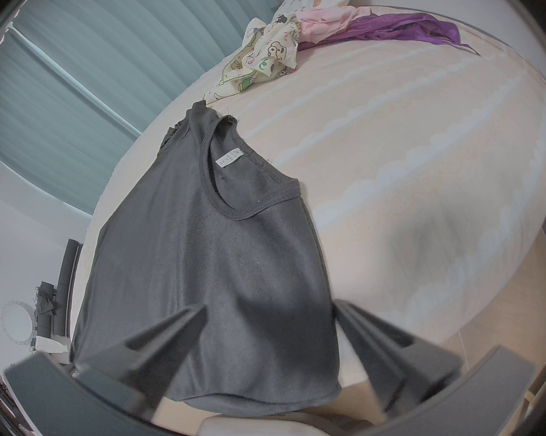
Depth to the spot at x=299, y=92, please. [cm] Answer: 20 cm.
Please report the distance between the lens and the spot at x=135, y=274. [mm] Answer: 183 mm.
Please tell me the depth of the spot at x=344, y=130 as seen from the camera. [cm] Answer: 14 cm.
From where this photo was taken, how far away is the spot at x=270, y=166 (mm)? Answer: 152 mm.
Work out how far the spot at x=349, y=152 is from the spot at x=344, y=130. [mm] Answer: 30 mm.
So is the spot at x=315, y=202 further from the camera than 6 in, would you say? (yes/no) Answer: No.
